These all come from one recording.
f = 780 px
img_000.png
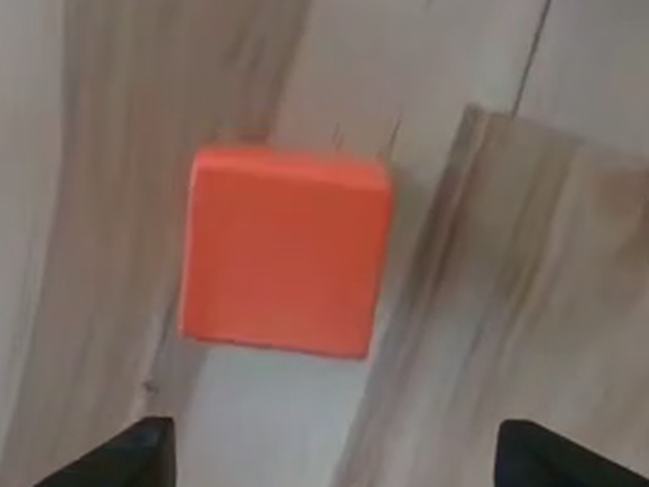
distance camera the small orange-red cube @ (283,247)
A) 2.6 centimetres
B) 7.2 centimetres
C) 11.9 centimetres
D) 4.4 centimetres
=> C
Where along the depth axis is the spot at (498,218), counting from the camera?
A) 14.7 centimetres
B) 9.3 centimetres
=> A
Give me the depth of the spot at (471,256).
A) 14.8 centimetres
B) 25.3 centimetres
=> A
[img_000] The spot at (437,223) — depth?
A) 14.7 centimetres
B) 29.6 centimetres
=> A
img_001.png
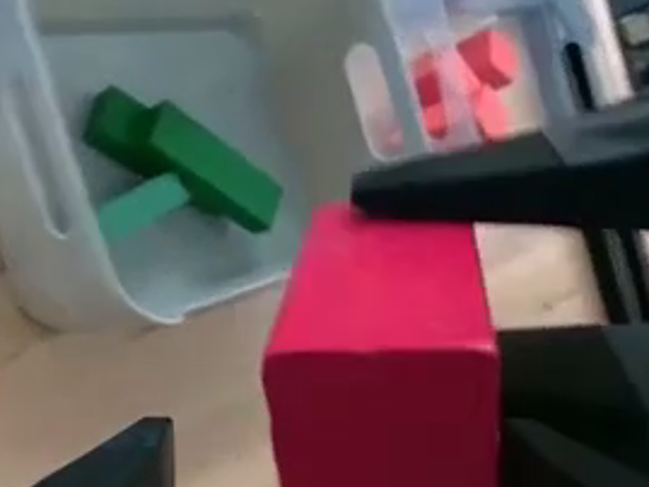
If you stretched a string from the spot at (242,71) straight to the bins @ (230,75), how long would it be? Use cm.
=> 0.9 centimetres
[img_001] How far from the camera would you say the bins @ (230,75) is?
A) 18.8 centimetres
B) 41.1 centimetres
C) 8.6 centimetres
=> B
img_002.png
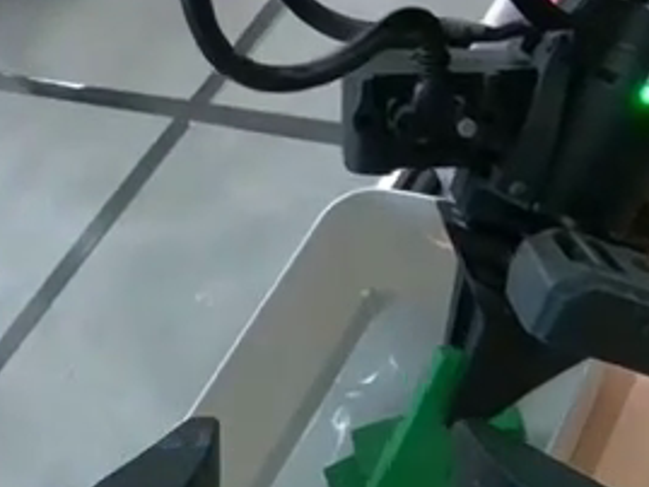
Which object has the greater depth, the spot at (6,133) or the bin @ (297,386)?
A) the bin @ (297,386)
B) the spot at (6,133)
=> B
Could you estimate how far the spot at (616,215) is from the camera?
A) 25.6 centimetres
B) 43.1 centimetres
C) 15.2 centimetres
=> A
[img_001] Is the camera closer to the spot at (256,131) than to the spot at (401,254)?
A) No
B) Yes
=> A
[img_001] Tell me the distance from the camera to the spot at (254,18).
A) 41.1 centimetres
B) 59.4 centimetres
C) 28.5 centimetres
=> A
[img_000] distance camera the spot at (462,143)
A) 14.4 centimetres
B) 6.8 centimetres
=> A
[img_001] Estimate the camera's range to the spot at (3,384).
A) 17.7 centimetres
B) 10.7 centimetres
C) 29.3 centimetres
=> C
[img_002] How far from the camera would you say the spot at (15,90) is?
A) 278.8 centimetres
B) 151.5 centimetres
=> A
